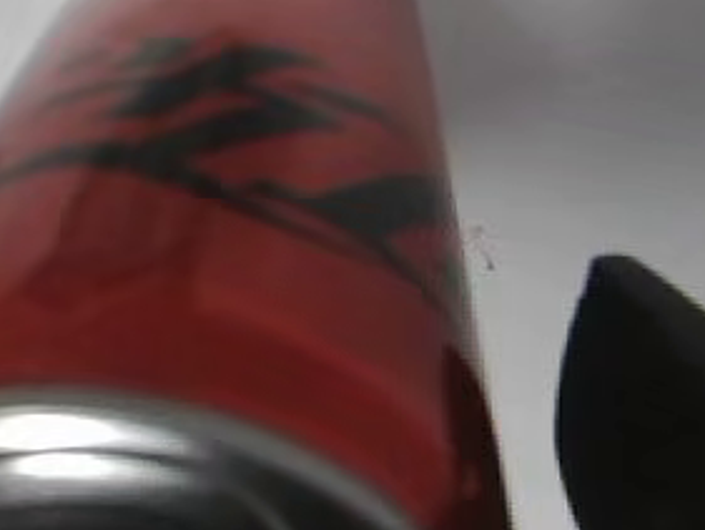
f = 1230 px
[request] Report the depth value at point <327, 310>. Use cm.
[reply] 9.1cm
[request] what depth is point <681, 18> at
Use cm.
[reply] 20.9cm
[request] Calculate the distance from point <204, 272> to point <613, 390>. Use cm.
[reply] 4.2cm
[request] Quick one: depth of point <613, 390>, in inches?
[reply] 4.4in
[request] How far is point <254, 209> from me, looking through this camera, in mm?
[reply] 98mm
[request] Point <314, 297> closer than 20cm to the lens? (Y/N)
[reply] Y
